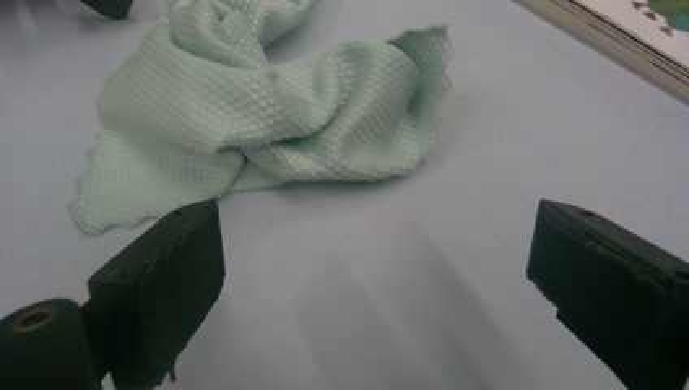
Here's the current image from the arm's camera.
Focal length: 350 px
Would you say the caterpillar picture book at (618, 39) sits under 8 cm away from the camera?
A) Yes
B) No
B) No
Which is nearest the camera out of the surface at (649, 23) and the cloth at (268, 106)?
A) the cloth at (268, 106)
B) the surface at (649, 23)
A) the cloth at (268, 106)
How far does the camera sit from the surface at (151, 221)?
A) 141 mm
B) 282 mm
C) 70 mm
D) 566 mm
A) 141 mm
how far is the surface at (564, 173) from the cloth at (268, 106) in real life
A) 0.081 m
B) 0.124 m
B) 0.124 m
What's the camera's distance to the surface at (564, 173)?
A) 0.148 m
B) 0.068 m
A) 0.148 m
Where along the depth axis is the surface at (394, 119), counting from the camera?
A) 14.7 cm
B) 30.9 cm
A) 14.7 cm
